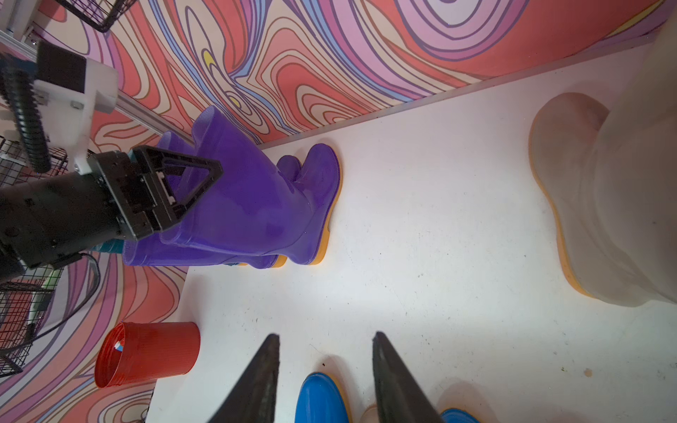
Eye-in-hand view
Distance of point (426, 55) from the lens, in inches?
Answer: 16.2 inches
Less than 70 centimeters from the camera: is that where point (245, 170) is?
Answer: Yes
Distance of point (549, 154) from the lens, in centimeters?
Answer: 29.0 centimeters
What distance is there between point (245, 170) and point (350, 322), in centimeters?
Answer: 27.9 centimeters
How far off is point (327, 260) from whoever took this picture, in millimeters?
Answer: 455 millimeters
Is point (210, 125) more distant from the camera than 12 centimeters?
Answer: Yes
